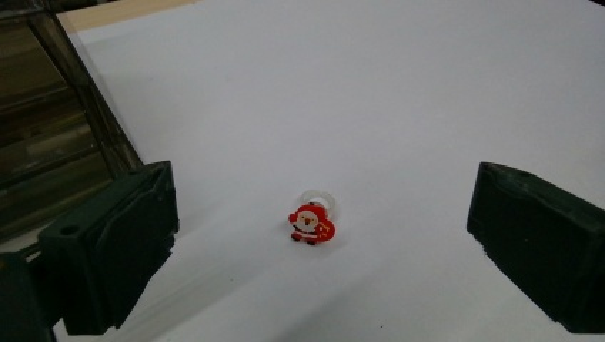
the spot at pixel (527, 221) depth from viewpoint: 7.4 cm
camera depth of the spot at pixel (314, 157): 20.4 cm
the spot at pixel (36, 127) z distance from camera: 13.7 cm
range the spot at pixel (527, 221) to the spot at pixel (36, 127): 18.7 cm
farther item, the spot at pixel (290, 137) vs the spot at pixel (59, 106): The spot at pixel (290, 137)
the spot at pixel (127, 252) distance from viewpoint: 6.9 cm
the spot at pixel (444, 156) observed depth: 20.9 cm
